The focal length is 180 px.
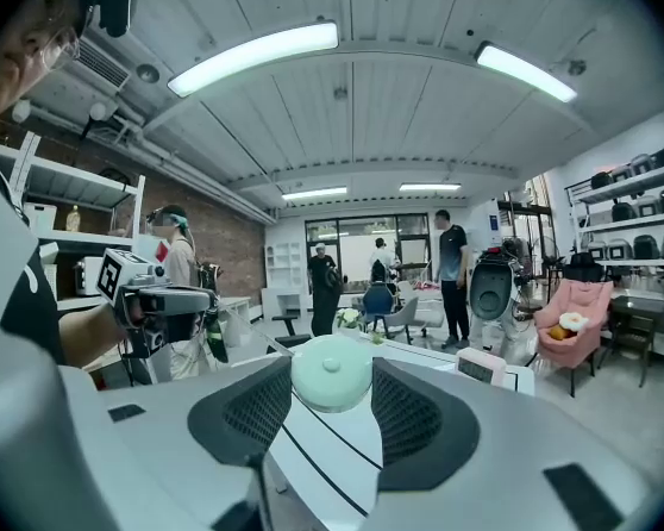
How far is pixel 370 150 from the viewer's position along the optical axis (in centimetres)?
249.6

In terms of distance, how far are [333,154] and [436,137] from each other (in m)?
1.547

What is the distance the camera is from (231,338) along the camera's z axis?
2.452 metres

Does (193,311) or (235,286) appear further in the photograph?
(235,286)

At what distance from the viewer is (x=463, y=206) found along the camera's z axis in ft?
14.251

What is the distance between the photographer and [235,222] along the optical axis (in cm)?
347.5

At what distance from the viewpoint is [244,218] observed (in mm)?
3844

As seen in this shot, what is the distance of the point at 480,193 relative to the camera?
3.729 m

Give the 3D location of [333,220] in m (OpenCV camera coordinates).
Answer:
(0.049, -1.197, 4.741)

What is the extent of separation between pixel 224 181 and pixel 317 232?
2560mm

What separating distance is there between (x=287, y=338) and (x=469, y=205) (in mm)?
5710

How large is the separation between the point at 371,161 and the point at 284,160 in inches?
56.25

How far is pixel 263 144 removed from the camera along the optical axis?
7.094 ft

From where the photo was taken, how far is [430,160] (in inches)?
105.08

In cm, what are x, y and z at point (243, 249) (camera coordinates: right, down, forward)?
(-196.0, -36.4, 373.7)

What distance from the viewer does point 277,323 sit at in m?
3.740

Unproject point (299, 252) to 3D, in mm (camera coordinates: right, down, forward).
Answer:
(-841, -324, 4572)

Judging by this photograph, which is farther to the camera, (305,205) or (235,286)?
(305,205)

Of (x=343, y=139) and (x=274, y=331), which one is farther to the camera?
(x=274, y=331)

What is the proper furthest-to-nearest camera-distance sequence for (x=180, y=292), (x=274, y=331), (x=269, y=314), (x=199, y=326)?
(x=269, y=314), (x=274, y=331), (x=199, y=326), (x=180, y=292)

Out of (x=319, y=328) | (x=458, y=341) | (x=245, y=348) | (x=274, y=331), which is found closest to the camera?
(x=319, y=328)

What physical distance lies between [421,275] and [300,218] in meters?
3.675

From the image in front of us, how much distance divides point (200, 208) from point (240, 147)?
1210mm
